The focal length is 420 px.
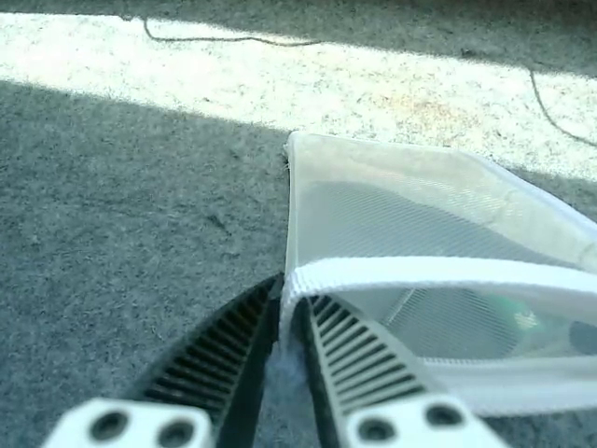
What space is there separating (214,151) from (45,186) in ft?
0.388

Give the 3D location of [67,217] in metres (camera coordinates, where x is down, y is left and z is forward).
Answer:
(-0.004, 0.157, 0.287)

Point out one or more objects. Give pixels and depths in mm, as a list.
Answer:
- grey carpet (113, 206): 290 mm

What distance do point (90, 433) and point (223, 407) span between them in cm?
2.3

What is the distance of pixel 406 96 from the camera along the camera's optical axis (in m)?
0.325

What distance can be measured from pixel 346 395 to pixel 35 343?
0.818 ft

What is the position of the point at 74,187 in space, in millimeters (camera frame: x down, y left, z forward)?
(-25, 156, 294)

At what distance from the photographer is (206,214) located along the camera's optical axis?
290 mm

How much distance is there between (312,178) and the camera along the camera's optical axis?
0.279m

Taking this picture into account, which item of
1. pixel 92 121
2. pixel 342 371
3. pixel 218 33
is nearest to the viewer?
pixel 342 371

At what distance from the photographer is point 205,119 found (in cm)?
31.4

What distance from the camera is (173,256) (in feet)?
0.918

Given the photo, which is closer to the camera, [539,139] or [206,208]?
[206,208]

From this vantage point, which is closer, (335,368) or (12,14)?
(335,368)

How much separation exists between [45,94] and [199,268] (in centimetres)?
18.2

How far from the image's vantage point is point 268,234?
28.6cm

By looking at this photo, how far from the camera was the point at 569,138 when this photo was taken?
1.036 feet

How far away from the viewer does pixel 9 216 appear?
286 mm
